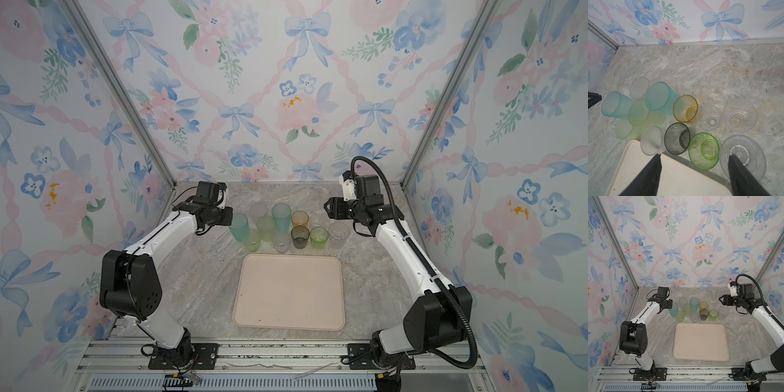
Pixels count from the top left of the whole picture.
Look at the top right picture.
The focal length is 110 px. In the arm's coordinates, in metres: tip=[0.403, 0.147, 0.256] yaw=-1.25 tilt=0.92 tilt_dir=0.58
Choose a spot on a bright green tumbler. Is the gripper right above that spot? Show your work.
Bright green tumbler: pixel (704, 151)
Going straight down, the gripper lands at: (720, 153)
Error right in the picture ≈ -0.051 m
Error up in the picture ≈ 0.004 m
Picture right, in the arm's axes = (cos(yaw), sin(yaw)) = (cos(-1.25), sin(-1.25)) = (0.315, -0.949)
Picture up, in the arm's axes = (-sin(yaw), cos(yaw)) = (0.949, 0.315)
Move = error right × picture right + error up × picture up = -0.051 × (0.315, -0.949) + 0.004 × (0.949, 0.315) = (-0.012, 0.050) m
New position = tip + move = (0.403, 0.147) + (-0.012, 0.050) = (0.391, 0.197) m
Length of the move = √((-0.012)² + 0.050²) = 0.051 m
Lined up (within 0.02 m)? 0.051 ≥ 0.02, so no
